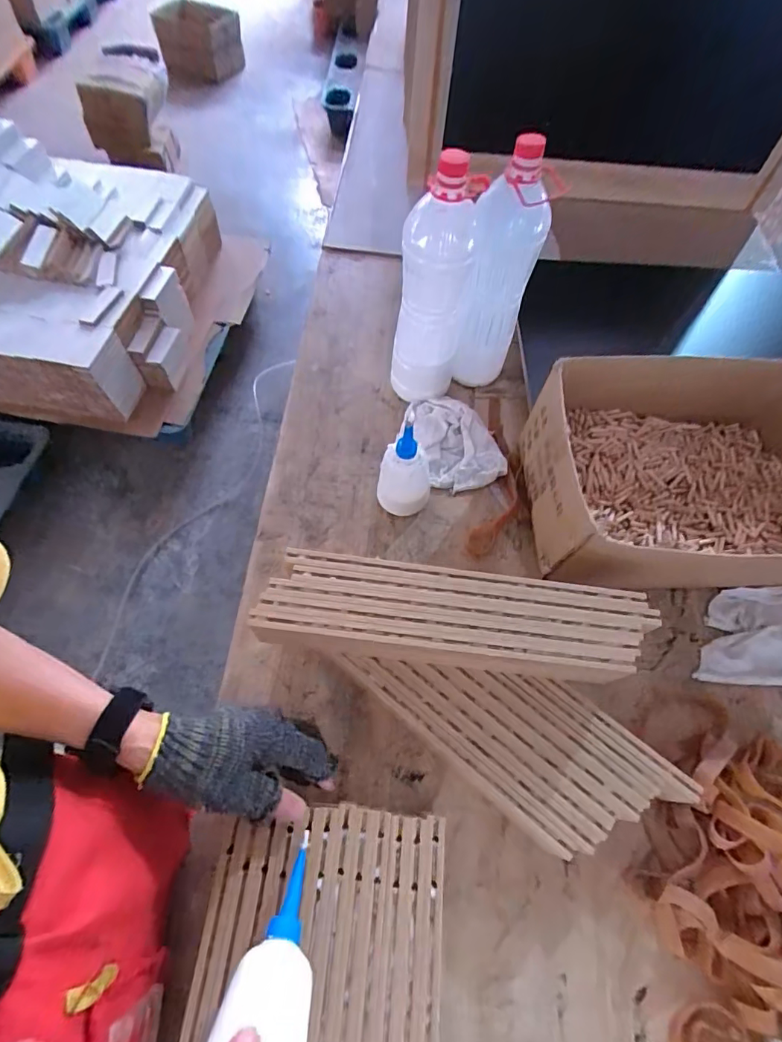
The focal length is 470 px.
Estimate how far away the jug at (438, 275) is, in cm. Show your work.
Edge pixels: (448, 147), (426, 400)
Actual span ≈ 32.0 cm
Span in the image = √((448 − 426)² + (400 − 147)²) = 254 px
Depth = focal length × actual span ÷ span in the image = 470 × 32.0 ÷ 254 = 59.2 cm
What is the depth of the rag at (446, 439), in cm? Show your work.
Edge pixels: (421, 401), (479, 489)
Actual span ≈ 14.6 cm
Span in the image = √((479 − 421)² + (489 − 401)²) = 105 px
Depth = focal length × actual span ÷ span in the image = 470 × 14.6 ÷ 105 = 65.4 cm
